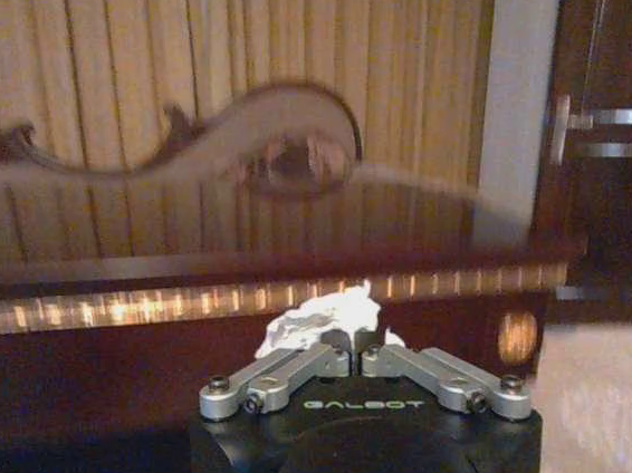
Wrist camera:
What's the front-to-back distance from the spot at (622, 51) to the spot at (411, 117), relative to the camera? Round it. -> 0.9 meters
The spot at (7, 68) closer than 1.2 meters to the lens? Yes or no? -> No
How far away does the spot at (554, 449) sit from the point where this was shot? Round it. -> 1.2 meters
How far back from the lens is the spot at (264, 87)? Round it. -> 1.9 meters
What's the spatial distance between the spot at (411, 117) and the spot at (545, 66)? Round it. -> 0.9 meters
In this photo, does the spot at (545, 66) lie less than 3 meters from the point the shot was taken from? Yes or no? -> Yes
